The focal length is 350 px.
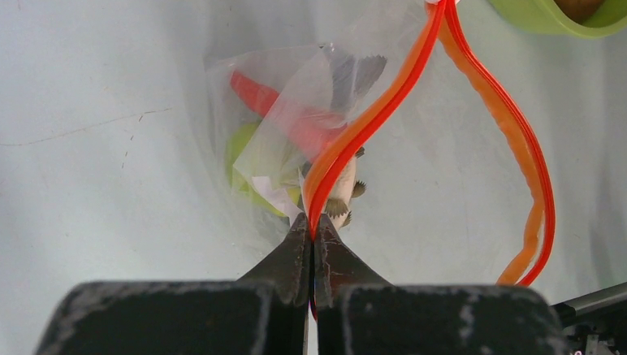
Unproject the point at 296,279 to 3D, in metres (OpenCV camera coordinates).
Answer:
(-0.004, 0.023, 0.080)

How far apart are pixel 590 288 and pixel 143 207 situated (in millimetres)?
527

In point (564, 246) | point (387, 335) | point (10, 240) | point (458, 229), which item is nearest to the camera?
point (387, 335)

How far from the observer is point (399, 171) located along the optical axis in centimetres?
36.5

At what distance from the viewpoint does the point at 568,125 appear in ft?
1.299

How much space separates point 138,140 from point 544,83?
1.403 feet

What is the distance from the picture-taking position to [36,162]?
0.303 m

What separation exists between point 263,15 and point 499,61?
0.826ft

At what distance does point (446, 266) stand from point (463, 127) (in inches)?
6.10

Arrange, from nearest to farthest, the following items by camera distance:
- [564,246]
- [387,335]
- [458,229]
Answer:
[387,335] → [458,229] → [564,246]

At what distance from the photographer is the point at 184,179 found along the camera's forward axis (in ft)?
1.073

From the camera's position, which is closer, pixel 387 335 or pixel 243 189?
pixel 387 335

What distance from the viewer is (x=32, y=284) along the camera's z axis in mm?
313

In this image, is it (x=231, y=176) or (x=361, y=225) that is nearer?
(x=231, y=176)

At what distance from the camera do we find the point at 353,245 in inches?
14.40

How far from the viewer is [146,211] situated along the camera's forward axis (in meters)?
0.324

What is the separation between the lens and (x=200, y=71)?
31.8 centimetres

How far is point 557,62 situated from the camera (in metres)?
0.384

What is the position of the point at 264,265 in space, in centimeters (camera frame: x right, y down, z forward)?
(-1.3, 2.3, 9.1)

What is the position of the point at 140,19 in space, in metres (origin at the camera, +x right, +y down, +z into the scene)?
(-0.151, -0.138, 0.304)

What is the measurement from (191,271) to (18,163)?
0.174 metres

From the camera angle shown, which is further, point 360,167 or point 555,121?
point 555,121

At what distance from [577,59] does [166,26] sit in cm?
43.6
